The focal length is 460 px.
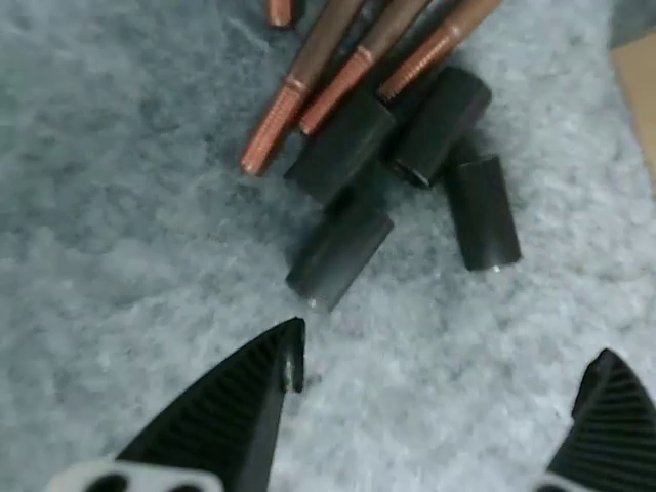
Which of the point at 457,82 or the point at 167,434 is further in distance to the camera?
the point at 457,82

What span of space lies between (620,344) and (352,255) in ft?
0.34

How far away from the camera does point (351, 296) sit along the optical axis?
0.488 ft

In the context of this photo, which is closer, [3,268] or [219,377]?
[219,377]

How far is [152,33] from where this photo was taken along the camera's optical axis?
137mm

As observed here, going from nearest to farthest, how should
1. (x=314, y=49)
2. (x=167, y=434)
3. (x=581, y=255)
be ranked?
(x=167, y=434), (x=314, y=49), (x=581, y=255)

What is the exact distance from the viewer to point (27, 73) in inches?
5.26

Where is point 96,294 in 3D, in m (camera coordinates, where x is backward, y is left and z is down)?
(-0.141, 0.074, 0.015)

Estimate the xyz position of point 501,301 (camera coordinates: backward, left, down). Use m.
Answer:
(-0.155, -0.054, 0.018)

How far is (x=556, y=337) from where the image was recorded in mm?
158

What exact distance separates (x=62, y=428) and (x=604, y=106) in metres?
0.20

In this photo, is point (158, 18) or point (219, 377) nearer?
point (219, 377)

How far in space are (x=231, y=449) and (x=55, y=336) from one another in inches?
3.49

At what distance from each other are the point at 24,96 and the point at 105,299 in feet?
0.21

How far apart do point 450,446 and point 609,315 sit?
0.233 feet

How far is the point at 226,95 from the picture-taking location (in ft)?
0.46

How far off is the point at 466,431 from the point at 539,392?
28 mm

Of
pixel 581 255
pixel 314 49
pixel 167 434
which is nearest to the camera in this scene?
pixel 167 434

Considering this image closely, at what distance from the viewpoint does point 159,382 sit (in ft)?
0.48

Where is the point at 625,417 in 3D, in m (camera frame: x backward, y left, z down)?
(-0.091, -0.056, 0.034)

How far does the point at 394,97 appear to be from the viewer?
0.468ft

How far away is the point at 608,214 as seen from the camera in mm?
157

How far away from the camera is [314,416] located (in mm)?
151
